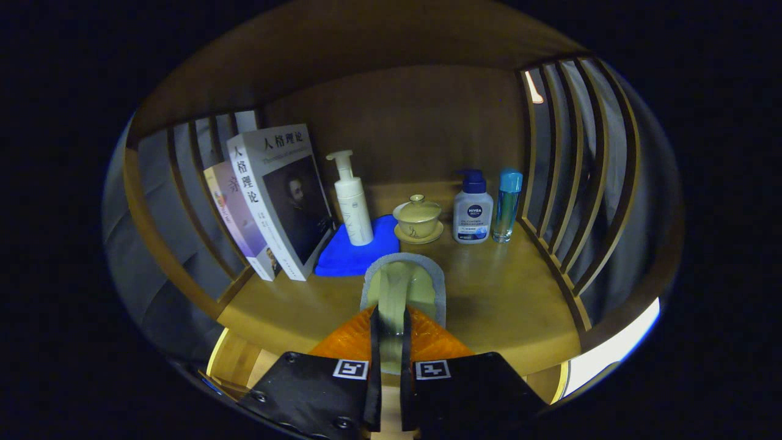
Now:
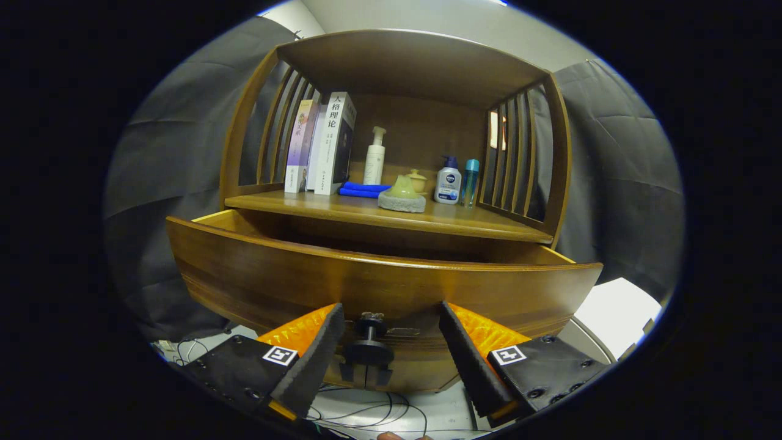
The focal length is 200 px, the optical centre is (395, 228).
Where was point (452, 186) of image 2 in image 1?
[478, 221]
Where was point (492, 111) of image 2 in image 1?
[527, 73]
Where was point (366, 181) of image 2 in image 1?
[351, 235]
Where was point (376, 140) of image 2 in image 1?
[342, 171]
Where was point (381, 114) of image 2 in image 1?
[344, 111]
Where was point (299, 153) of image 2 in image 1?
[245, 242]
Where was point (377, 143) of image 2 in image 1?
[346, 176]
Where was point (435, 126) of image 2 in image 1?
[436, 108]
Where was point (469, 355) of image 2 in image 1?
on the gripper
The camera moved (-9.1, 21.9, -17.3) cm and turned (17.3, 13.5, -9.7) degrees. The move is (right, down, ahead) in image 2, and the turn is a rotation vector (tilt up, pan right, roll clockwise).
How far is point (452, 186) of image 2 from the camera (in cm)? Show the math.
Match in image 1: (478, 221)
Lens distortion: too large to triangulate
Depth by eye ≈ 48.0 cm
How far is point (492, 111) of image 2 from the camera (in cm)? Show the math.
Match in image 1: (527, 73)
Lens distortion: too large to triangulate
Depth by eye ≈ 46.6 cm
